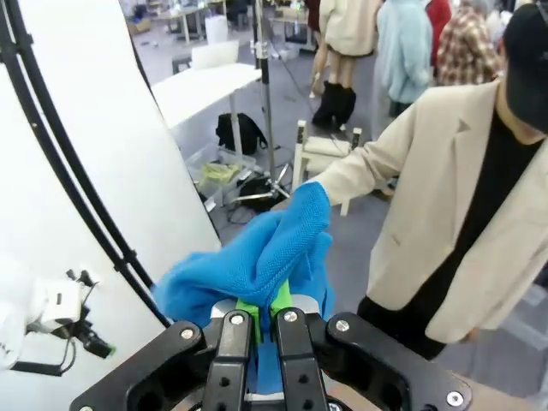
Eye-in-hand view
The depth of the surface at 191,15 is 498.7 cm.
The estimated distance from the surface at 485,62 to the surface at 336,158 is 119.9 cm.
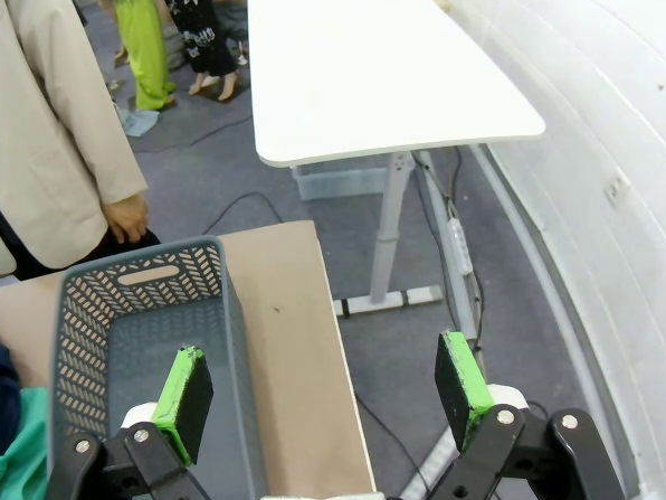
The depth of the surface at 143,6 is 181.4 cm.
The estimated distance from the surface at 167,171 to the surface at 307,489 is 189.9 cm.
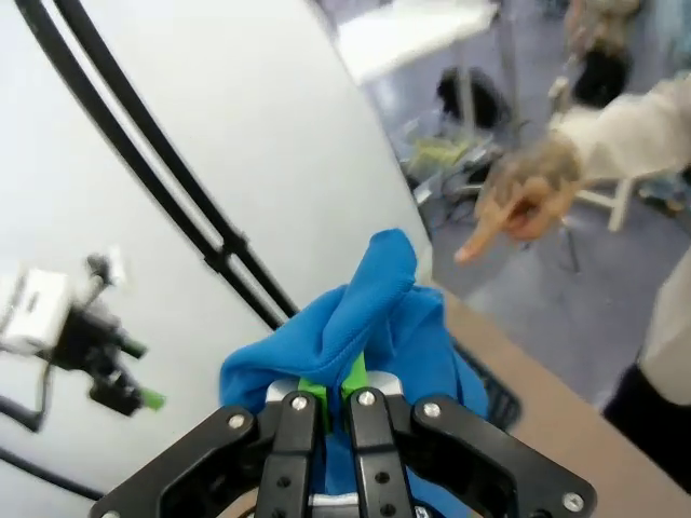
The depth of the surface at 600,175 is 36.7 cm.
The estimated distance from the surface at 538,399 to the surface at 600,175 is 31.9 cm.
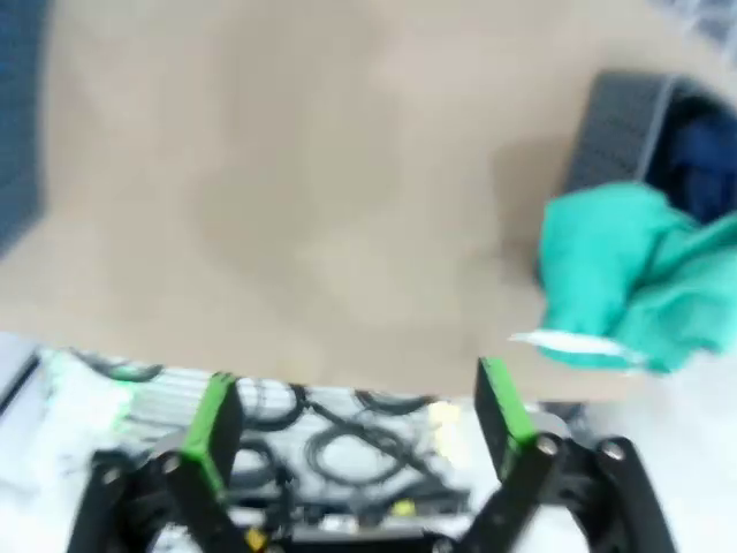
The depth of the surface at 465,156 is 40.8 cm.
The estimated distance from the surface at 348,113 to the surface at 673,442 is 173.5 cm.
